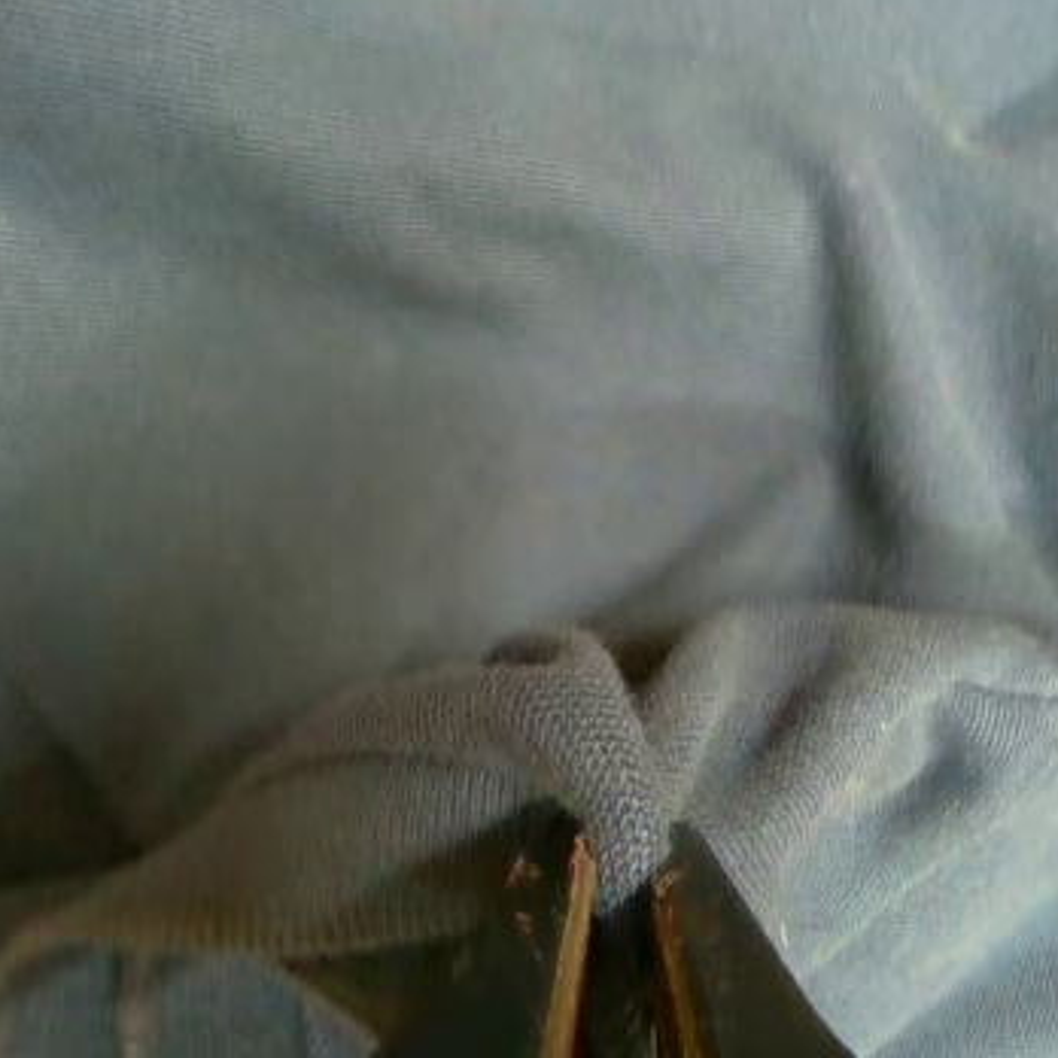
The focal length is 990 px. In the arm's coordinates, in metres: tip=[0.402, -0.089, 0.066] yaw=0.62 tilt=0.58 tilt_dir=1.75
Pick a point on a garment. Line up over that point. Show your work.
Garment: at (916, 348)
Spot straight below the gripper: (508, 748)
Error right in the image ≈ 0.065 m
Error up in the image ≈ 0.067 m
Image right, in the arm's axes = (cos(yaw), sin(yaw)) = (cos(0.62), sin(0.62)) = (0.814, 0.581)
Image up, in the arm's axes = (-sin(yaw), cos(yaw)) = (-0.581, 0.814)
Move = error right * image right + error up * image up = 0.065 * (0.814, 0.581) + 0.067 * (-0.581, 0.814) = (0.014, 0.092) m
New position = tip + move = (0.402, -0.089) + (0.014, 0.092) = (0.416, 0.003) m
Distance to move = sqrt(0.014^2 + 0.092^2) = 0.093 m
Lined up before moving (within 0.02 m)? 0.093 >= 0.02, so no
